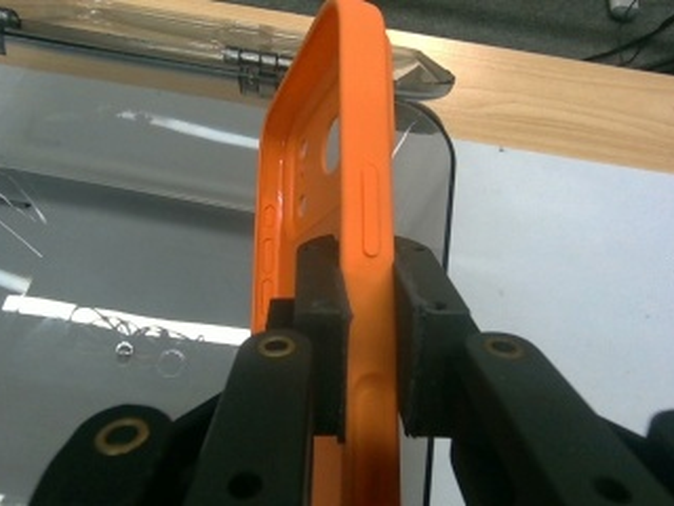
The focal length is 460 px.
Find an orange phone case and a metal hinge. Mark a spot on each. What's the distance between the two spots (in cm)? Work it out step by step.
Orange phone case: pixel (352, 100), depth ≈ 9.9 cm
Metal hinge: pixel (264, 66), depth ≈ 15.0 cm
Difference in the image plane ≈ 3.8 cm
Depth difference = 15.0 - 9.9 = 5.1 cm
Straight-line distance = √(difference in the image plane² + depth difference²) = √(3.8² + 5.1²) = 6.4 cm
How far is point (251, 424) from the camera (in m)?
0.055
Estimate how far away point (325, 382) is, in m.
0.076
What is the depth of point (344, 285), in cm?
8.7
